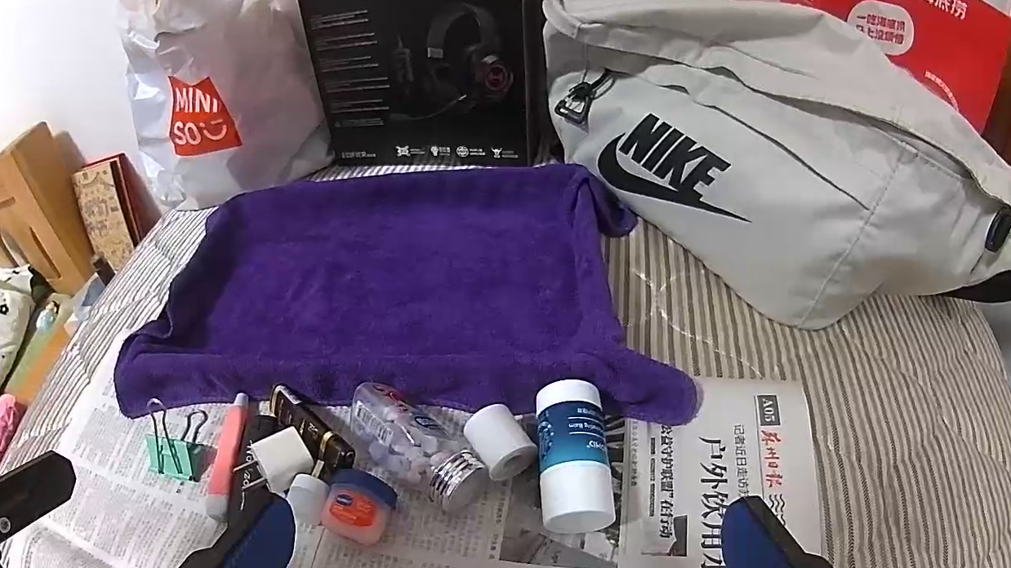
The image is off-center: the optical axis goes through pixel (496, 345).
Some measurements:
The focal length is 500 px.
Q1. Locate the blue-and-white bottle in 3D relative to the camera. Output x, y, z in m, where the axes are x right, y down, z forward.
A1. [0.031, 0.048, 0.236]

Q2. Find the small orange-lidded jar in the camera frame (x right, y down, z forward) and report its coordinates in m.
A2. [-0.077, 0.076, 0.240]

